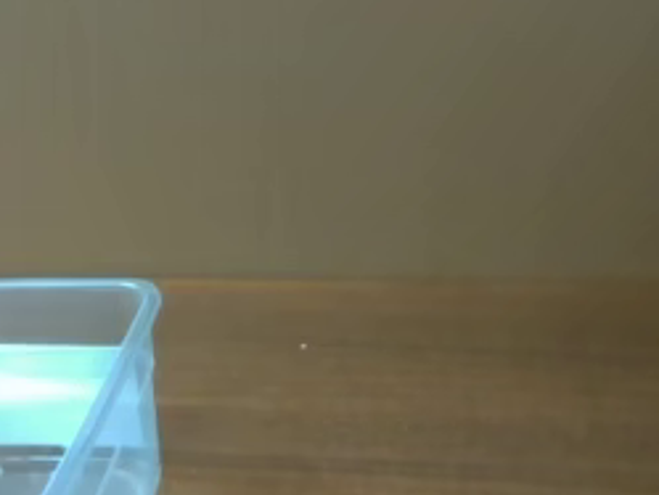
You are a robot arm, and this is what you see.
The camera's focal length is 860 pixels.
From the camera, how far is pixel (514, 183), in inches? 23.3
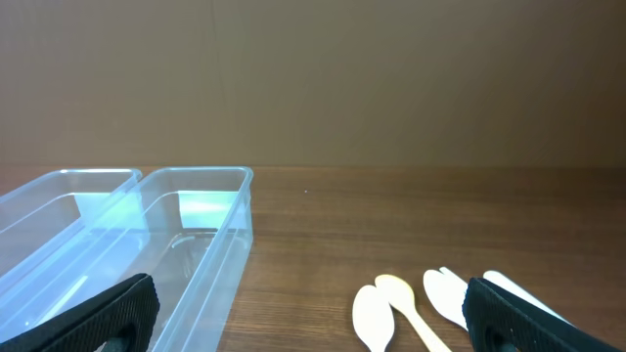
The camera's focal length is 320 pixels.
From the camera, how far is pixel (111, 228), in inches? 14.2
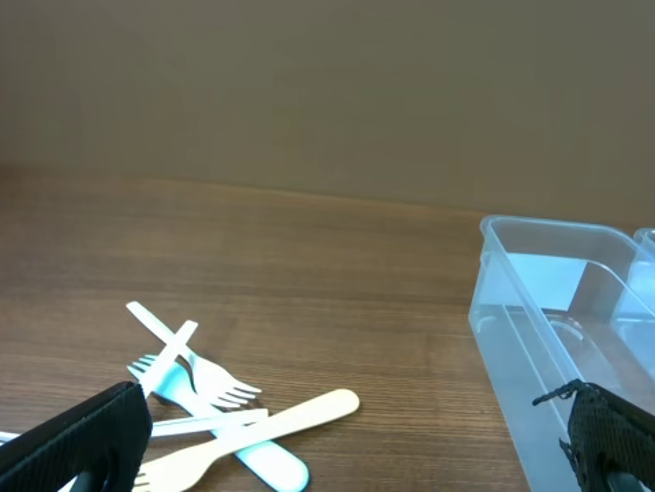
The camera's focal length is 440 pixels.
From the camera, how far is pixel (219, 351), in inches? 13.7
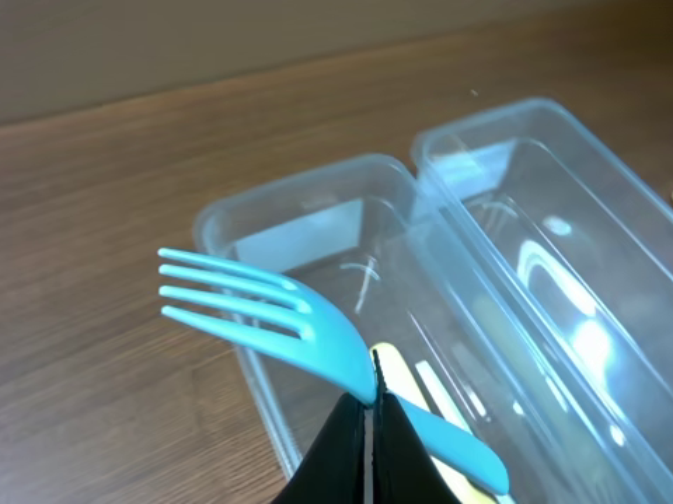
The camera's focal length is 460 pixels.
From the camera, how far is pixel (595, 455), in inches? 11.2
